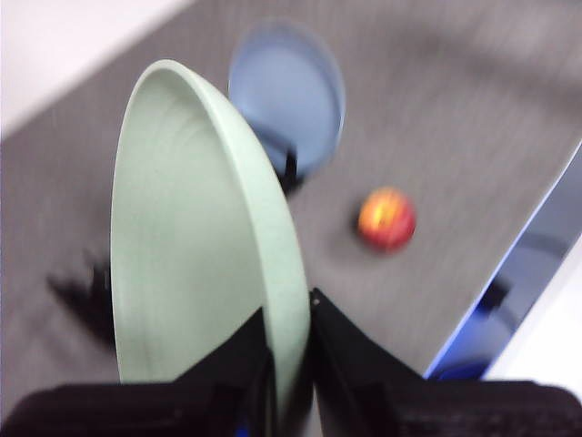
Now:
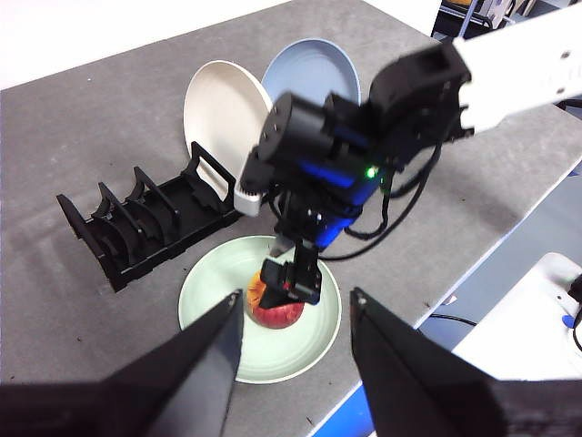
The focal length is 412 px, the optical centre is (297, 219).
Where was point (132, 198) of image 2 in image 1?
hidden
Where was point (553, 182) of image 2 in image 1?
out of view
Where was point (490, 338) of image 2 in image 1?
[544, 326]
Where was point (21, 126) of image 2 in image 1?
[4, 190]
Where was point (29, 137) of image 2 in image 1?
[14, 202]
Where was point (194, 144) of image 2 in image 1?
hidden
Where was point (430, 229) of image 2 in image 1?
[456, 206]
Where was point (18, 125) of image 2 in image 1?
[1, 190]
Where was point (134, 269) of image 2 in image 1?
hidden
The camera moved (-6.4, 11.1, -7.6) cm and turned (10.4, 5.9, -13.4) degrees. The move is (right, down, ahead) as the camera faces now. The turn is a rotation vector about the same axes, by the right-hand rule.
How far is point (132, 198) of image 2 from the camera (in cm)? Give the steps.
In image 1: hidden, so can't triangulate
Depth ≈ 59.5 cm
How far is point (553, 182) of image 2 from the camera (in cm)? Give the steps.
In image 1: out of view, so can't triangulate
Depth ≈ 72.9 cm
